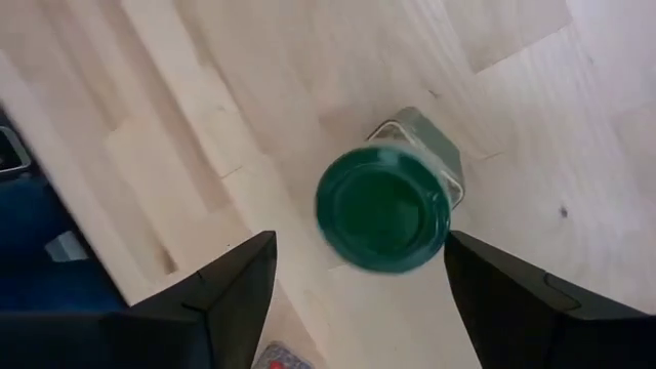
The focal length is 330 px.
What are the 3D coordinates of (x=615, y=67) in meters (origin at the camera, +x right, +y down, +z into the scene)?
(0.139, -0.057, 0.158)

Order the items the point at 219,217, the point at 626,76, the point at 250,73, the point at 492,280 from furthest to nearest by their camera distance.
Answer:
the point at 219,217, the point at 250,73, the point at 626,76, the point at 492,280

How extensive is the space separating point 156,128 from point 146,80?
37 mm

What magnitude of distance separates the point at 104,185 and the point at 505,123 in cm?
32.6

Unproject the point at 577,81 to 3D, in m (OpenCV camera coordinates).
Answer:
(0.125, -0.052, 0.165)

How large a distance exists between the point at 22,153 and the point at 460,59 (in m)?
0.385

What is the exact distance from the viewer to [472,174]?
0.194 meters

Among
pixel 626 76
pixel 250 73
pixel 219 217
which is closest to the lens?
pixel 626 76

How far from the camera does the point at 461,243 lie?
9.4 centimetres

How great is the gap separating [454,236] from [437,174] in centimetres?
1.9

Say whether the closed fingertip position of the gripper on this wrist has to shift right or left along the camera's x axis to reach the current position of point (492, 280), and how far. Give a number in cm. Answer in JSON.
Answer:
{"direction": "right", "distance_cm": 2.9}

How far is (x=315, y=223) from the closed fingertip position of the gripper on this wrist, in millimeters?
131

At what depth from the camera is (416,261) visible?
106mm

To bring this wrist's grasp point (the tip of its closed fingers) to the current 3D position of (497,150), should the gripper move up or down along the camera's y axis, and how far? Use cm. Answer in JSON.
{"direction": "up", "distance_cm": 3.8}

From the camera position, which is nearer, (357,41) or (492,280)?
(492,280)

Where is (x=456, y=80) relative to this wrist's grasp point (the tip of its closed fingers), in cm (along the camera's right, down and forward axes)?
(6.0, -7.7, 7.3)

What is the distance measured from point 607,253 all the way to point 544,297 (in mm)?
165

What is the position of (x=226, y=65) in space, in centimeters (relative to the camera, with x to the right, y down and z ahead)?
(-7.0, -8.2, 22.5)

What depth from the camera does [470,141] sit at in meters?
0.189

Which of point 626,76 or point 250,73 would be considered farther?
point 250,73

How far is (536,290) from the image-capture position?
66mm

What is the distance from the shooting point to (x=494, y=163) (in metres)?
0.188

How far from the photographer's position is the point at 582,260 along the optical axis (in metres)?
0.187

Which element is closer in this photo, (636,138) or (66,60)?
(636,138)

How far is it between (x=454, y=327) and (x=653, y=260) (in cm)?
11.6

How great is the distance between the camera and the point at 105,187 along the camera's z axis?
0.984 ft

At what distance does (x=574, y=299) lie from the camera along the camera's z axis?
0.204ft
